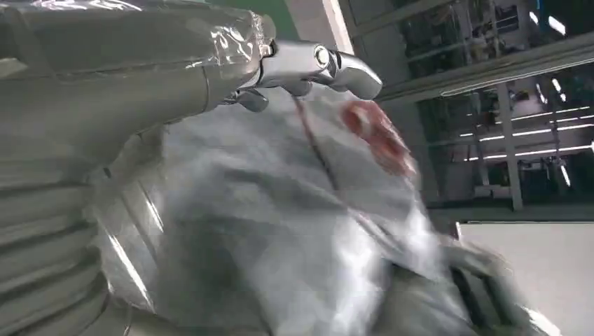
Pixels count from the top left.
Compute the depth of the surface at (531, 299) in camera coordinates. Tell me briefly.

2.14 m or so.

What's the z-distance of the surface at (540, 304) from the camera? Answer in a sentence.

Its depth is about 2.12 m.

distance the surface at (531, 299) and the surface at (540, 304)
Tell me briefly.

Somewhere around 0.06 m.

